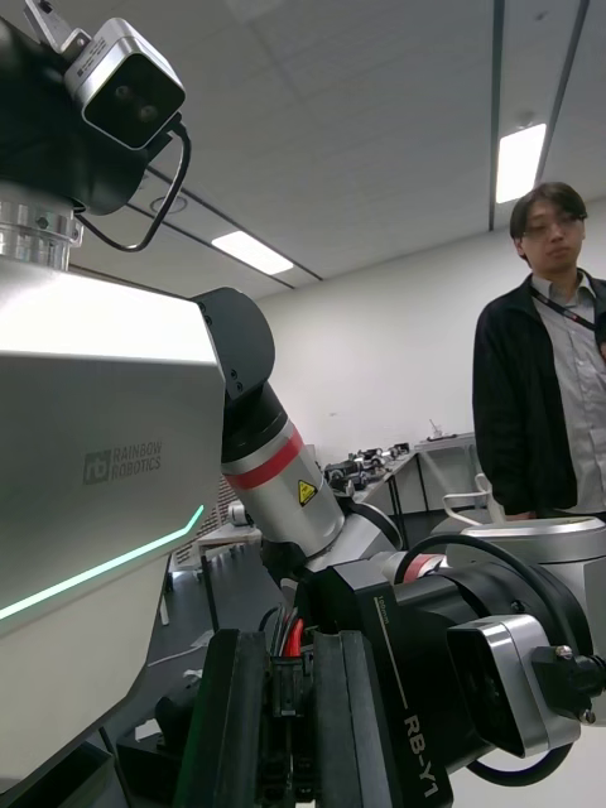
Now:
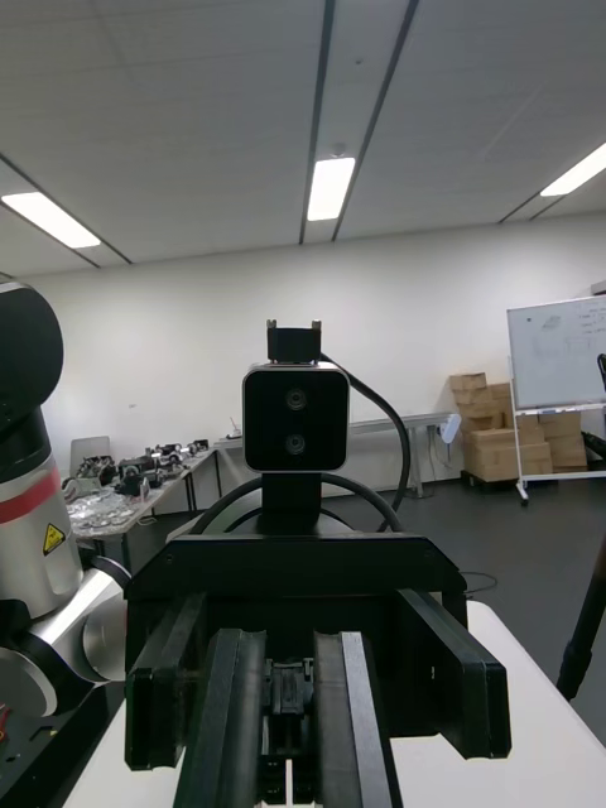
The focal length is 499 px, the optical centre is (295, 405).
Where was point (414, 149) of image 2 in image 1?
out of view
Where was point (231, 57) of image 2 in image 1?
[400, 59]
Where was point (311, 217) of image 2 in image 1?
[500, 200]
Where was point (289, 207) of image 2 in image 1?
[474, 194]
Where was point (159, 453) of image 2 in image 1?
[362, 458]
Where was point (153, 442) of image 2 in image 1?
[355, 448]
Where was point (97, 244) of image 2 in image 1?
[291, 267]
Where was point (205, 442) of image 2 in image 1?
[405, 445]
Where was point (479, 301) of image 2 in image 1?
out of view
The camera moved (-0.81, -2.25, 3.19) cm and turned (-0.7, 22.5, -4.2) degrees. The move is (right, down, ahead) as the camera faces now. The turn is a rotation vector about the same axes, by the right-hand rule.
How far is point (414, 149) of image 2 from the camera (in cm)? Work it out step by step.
Match in image 1: out of view, so can't triangulate
Depth ≈ 336.5 cm
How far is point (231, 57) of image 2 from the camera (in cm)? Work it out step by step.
Match in image 1: (400, 59)
Lens distortion: small
Corrected for the turn = (400, 59) rotated by (0.7, -22.5, 4.2) degrees = (227, 56)
Parallax in x = 227 - 231 = -4 px, too small to triangulate
Depth ≈ 228.6 cm
